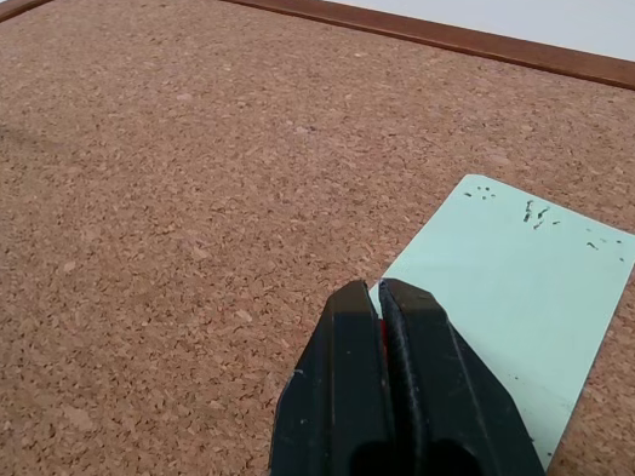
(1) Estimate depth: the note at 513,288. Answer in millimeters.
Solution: 115 millimeters
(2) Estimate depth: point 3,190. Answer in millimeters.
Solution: 154 millimeters
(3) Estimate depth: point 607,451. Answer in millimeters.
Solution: 88 millimeters
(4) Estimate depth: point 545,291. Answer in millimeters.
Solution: 114 millimeters
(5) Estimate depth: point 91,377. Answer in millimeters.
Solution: 106 millimeters
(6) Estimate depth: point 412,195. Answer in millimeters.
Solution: 140 millimeters
